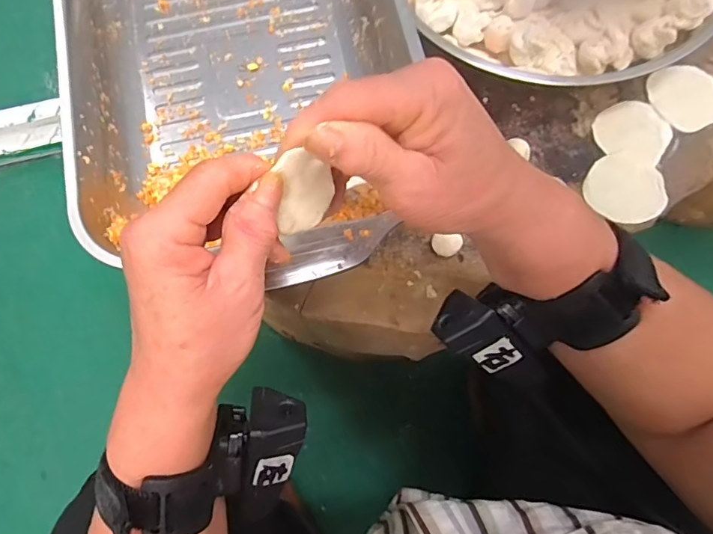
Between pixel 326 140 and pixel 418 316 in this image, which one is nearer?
pixel 326 140

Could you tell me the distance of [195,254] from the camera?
18.4 cm

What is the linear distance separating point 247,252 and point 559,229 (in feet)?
0.458

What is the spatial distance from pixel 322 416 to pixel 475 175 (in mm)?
558

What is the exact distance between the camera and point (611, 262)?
0.244 meters

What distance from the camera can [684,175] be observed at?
39.9 cm

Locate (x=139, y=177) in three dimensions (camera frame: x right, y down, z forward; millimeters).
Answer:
(-171, -70, 351)

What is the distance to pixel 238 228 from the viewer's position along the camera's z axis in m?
0.194

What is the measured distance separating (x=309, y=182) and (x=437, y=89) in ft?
0.218

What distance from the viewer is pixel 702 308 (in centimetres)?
26.9

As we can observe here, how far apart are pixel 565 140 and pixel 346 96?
0.862 feet

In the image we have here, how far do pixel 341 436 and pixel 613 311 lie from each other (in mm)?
514

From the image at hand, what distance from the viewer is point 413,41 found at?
13.02 inches

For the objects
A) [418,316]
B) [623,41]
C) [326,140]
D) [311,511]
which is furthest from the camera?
[311,511]

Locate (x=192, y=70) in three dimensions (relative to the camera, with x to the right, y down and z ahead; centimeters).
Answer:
(-14.0, -16.5, 38.6)

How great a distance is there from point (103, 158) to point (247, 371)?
438 mm

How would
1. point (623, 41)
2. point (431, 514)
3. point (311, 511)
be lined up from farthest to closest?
point (311, 511)
point (623, 41)
point (431, 514)

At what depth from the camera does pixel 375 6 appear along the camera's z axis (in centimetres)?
36.1

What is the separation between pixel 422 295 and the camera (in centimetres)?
35.2

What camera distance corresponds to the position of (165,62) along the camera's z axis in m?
0.387

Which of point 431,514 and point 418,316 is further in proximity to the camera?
point 418,316

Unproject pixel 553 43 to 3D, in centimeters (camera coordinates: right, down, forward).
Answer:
(13.7, -16.2, 37.5)

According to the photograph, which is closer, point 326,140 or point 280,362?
point 326,140
